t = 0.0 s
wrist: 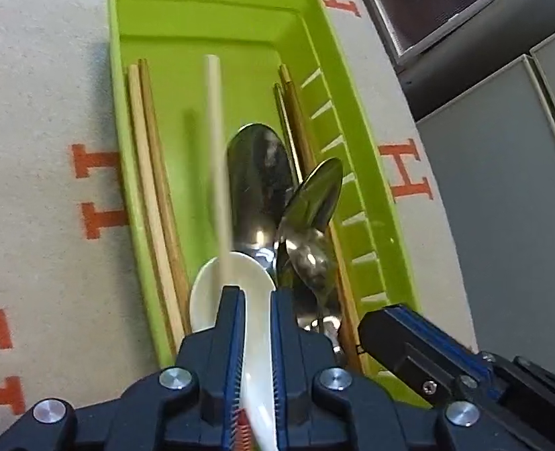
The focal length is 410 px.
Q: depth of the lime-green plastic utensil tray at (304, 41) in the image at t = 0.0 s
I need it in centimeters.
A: 21.9 centimetres.
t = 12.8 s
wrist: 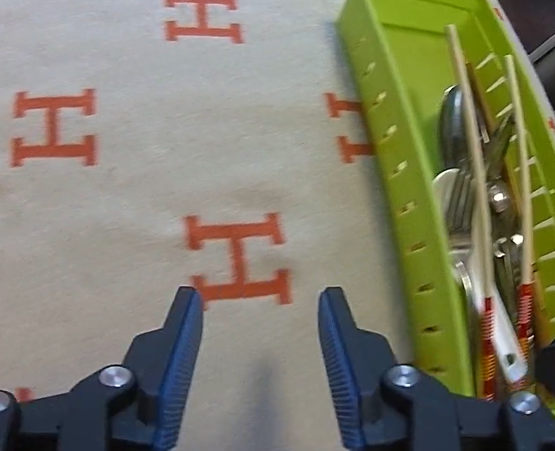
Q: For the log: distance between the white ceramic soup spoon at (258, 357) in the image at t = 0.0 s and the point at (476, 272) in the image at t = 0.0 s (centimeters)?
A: 54.5 centimetres.
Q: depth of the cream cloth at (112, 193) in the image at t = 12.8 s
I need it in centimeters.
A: 18.5 centimetres.
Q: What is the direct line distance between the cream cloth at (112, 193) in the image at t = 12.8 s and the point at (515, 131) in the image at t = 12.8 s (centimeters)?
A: 23.9 centimetres.
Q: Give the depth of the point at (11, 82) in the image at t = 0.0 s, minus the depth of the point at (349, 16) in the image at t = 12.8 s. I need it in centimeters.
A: -6.9 centimetres.
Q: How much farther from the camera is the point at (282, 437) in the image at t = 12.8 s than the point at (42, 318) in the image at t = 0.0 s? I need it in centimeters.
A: 2.5 centimetres.
